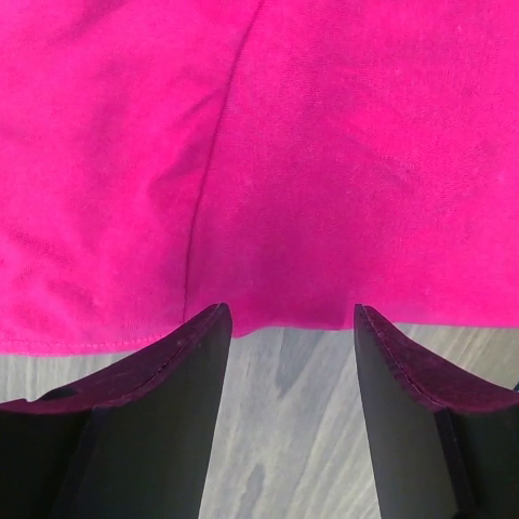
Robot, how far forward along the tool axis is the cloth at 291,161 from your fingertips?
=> about 1.4 inches
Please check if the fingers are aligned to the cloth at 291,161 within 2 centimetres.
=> no
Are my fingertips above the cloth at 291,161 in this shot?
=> no
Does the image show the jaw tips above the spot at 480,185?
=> no
